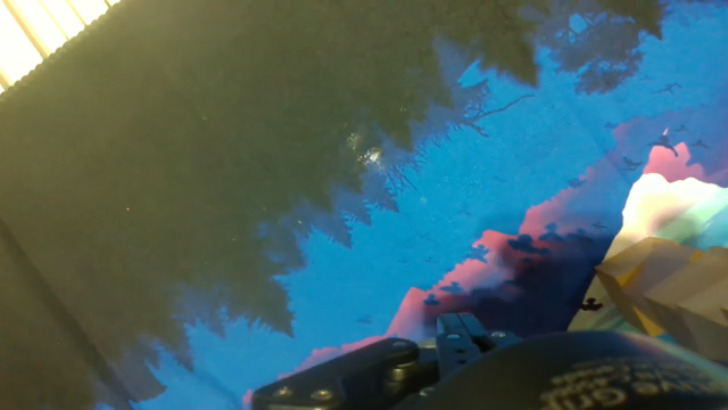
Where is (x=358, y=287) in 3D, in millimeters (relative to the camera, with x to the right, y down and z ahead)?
(-10, 66, 422)

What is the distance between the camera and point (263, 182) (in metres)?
0.427

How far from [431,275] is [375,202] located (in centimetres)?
7.4

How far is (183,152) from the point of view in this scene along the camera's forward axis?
1.418 feet

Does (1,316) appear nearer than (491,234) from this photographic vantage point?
No

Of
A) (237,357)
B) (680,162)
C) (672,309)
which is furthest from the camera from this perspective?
(237,357)

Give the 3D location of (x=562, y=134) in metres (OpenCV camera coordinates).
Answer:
(0.150, -0.057, 0.404)

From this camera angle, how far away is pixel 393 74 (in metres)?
0.415

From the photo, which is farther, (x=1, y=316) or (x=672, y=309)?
(x=1, y=316)

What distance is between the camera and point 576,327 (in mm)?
407

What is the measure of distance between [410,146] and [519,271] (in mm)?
133

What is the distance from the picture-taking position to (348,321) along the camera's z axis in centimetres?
42.4

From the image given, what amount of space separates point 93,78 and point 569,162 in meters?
0.399

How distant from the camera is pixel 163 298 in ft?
1.434

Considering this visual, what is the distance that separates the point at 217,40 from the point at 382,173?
0.176 meters

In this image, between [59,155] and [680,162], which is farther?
[59,155]

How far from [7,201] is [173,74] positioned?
18.5cm

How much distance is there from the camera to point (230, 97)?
427mm

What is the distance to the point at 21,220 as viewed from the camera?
0.447 metres

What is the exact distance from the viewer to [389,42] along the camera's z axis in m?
0.415

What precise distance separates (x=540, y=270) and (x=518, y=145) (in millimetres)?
101

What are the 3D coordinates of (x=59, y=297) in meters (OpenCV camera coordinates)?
(-0.269, 0.078, 0.445)

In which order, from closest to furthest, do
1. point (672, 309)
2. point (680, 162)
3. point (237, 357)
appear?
point (672, 309) < point (680, 162) < point (237, 357)
